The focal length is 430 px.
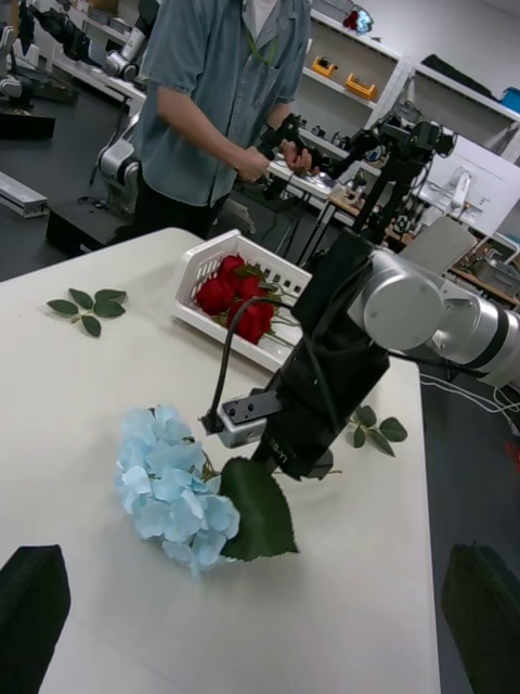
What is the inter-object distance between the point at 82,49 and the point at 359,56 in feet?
12.945

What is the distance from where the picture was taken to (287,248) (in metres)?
3.492

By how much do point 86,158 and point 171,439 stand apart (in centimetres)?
393.5

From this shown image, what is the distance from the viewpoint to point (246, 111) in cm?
121.0

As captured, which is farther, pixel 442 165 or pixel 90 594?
pixel 442 165

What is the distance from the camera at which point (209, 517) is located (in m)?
0.366

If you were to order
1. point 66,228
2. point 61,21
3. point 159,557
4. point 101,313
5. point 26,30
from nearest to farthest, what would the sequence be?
point 159,557 < point 101,313 < point 61,21 < point 66,228 < point 26,30

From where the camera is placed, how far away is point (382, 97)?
4734 mm

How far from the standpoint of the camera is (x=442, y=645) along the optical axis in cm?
130.3

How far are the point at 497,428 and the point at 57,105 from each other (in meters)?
5.336

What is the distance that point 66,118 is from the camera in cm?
442.6

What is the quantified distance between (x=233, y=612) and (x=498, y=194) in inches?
115.45

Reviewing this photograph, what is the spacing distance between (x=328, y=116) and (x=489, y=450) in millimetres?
4270

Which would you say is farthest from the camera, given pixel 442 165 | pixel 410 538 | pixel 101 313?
pixel 442 165

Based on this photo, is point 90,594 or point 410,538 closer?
point 90,594

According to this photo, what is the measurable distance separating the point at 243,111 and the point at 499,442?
7.671 feet

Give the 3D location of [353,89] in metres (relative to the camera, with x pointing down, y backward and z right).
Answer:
(-2.898, -4.728, 1.078)

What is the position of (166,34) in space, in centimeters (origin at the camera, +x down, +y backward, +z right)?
(-76.7, -102.8, -22.4)

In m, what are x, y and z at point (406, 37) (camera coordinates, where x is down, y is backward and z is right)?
(-3.271, -4.429, 1.572)

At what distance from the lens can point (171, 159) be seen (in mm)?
1224

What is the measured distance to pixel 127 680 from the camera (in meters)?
0.322

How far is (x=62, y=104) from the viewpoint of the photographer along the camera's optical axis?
4.782 m

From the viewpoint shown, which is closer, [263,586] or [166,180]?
[263,586]
